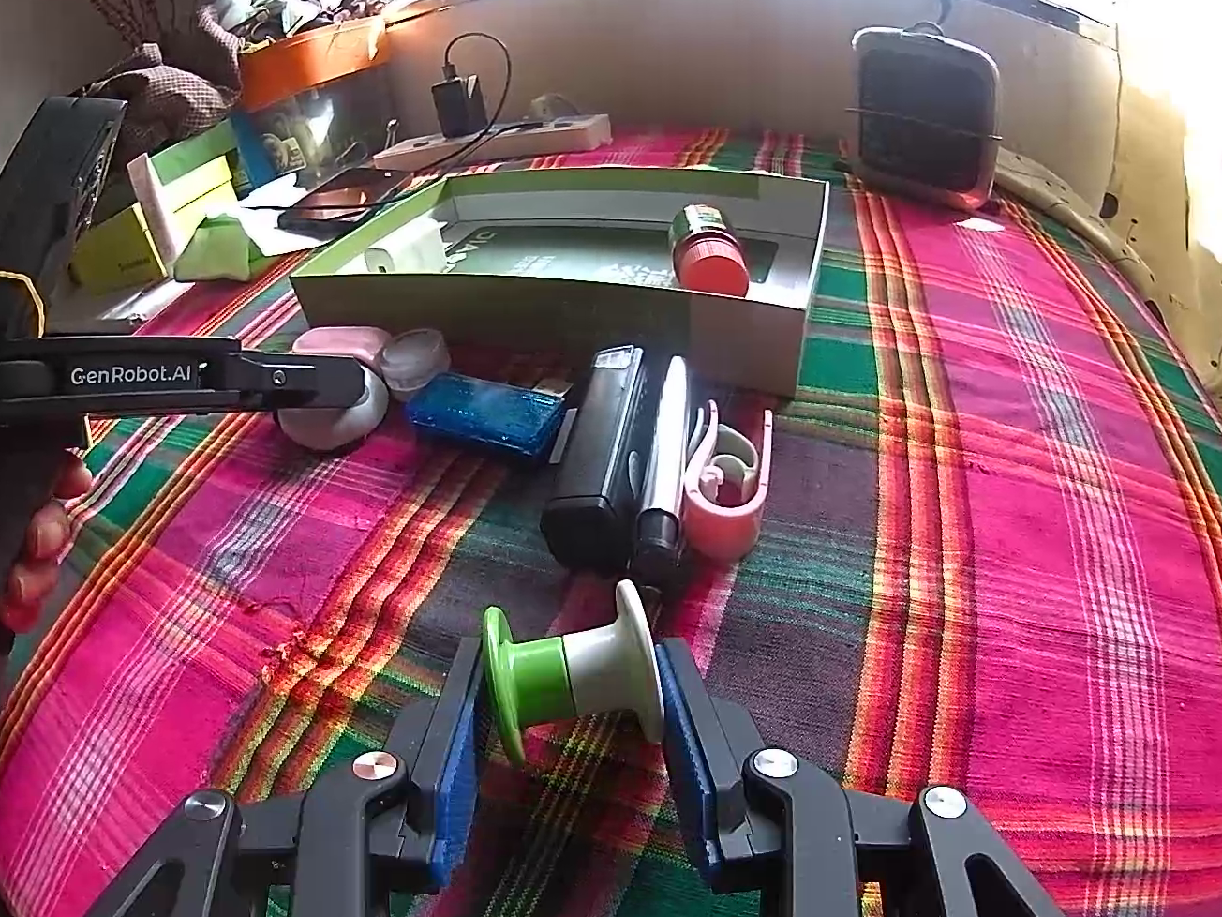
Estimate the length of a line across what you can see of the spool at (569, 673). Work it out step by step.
Actual size ≈ 3.0 cm
Edge pixels: (490, 687), (655, 659)
Apparent size = √((655 − 490)² + (687 − 659)²) = 167 px
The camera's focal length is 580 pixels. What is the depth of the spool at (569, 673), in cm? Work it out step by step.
Depth = focal length × actual size / apparent size = 580 × 3.0 / 167 = 10.4 cm
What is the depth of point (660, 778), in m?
0.11
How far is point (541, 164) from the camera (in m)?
0.45
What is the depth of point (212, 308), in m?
0.36
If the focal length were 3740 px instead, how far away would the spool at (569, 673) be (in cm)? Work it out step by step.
Depth = focal length × actual size / apparent size = 3740 × 3.0 / 167 = 67.2 cm
